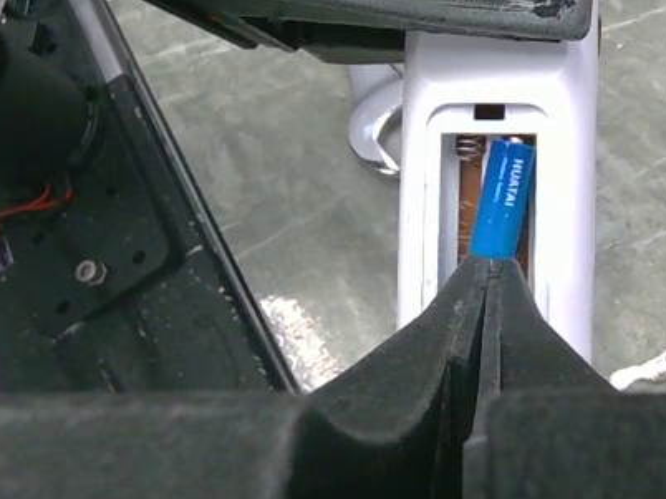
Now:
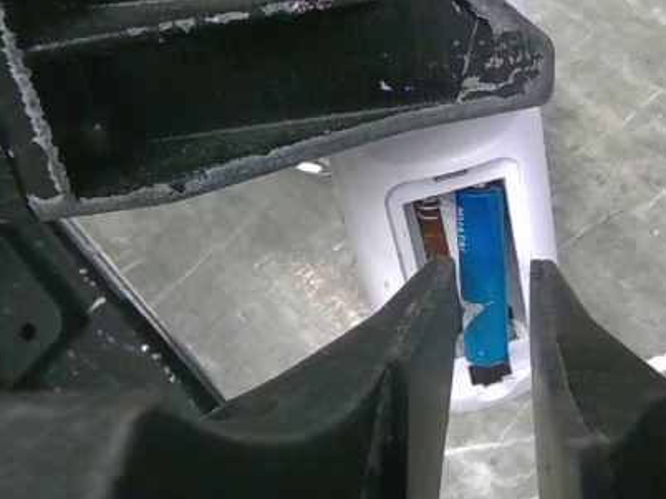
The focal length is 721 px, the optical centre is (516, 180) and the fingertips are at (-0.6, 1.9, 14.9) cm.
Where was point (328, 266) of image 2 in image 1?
[381, 249]
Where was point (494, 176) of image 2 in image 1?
[528, 130]
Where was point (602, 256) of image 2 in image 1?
[601, 276]
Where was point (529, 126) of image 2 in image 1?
[561, 82]
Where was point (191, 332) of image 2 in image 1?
[260, 284]
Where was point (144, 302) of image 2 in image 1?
[232, 255]
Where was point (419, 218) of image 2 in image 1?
[456, 155]
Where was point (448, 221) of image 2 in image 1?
[480, 168]
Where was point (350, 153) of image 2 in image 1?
[410, 63]
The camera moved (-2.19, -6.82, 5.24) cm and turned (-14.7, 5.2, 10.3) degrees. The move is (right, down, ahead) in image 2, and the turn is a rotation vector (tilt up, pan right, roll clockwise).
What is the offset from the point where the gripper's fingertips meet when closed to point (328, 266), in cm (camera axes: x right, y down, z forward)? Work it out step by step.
In image 1: (381, 249)
Lens distortion: small
With the camera's turn undone = (381, 249) rotated by (14.7, -5.2, -10.3) degrees = (309, 93)
Shift in y = 93 - 266 = -173 px
Pixels from centre = 93 - 180 = -87 px
Depth = (focal length * move down - pixels from centre * move ahead) / shift = (721 * (-6.82) - (-87) * 5.24) / (-173) = (-4917.22 - (-455.88)) / (-173) = -4461.34 / (-173) = 25.8 cm
Right of the camera = (x - centre x) * depth / focal length = (328 - 516) * 25.8 / 721 = -6.7 cm
Down from the camera = (y - centre y) * depth / focal length = (266 - 180) * 25.8 / 721 = 3.1 cm
Offset = (right, down, depth) - fingertips = (-6.7, 3.1, 25.8) - (-0.6, 1.9, 14.9) = (-6.1, 1.2, 10.9) cm
Between the fingers? no
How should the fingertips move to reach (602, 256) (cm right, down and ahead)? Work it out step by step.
In image 1: (601, 276)
Lens distortion: small
With the camera's turn undone = (601, 276) rotated by (14.7, -5.2, -10.3) degrees = (534, 80)
Shift in y = 80 - 256 = -176 px
Pixels from centre = 80 - 180 = -100 px
Depth = (focal length * move down - pixels from centre * move ahead) / shift = (721 * (-6.82) - (-100) * 5.24) / (-176) = (-4917.22 - (-524)) / (-176) = -4393.22 / (-176) = 25.0 cm
Right of the camera = (x - centre x) * depth / focal length = (602 - 516) * 25.0 / 721 = 3.0 cm
Down from the camera = (y - centre y) * depth / focal length = (256 - 180) * 25.0 / 721 = 2.6 cm
Offset = (right, down, depth) - fingertips = (3.0, 2.6, 25.0) - (-0.6, 1.9, 14.9) = (3.6, 0.7, 10.1) cm
Between the fingers? no
